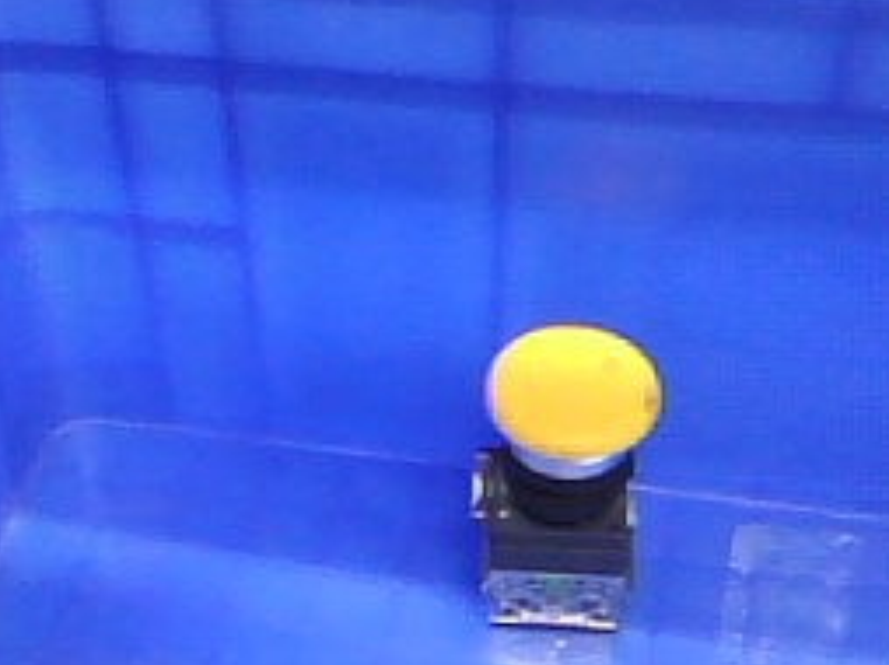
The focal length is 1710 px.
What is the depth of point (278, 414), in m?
0.46
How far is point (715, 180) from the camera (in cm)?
36.5
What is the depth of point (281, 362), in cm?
44.3
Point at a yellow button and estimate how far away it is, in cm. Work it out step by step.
Position in the image: (572, 393)
Edge pixels: (488, 393), (659, 393)
Span in pixels = 659 - 488 = 171 px
Actual span ≈ 3.6 cm
Distance = focal length · actual span / span in pixels = 1710 · 3.6 / 171 = 36.0 cm
